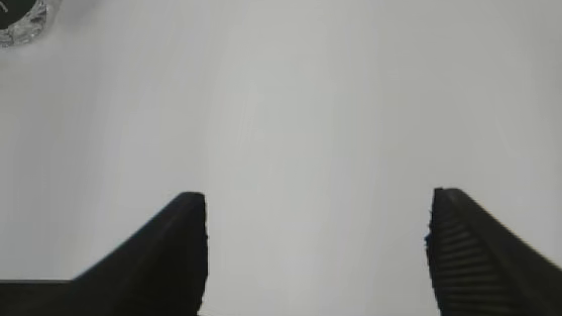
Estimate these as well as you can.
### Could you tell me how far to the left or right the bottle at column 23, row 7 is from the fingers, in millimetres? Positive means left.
+224

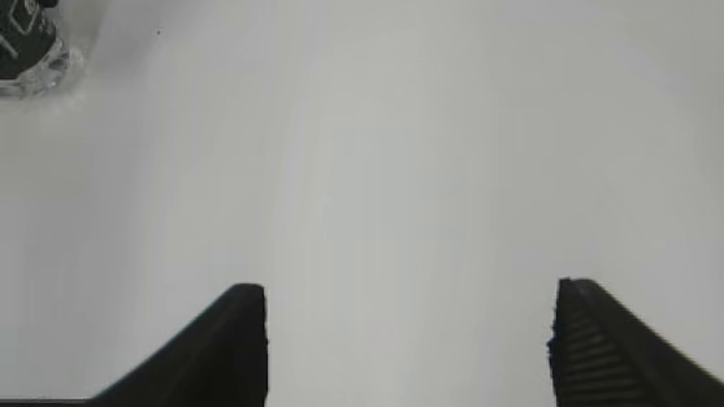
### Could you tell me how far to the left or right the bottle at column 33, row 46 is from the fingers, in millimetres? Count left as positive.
+221

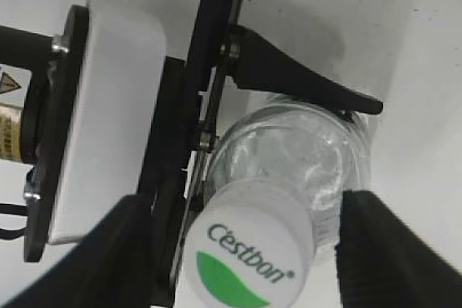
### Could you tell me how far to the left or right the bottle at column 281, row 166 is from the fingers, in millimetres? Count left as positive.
-13

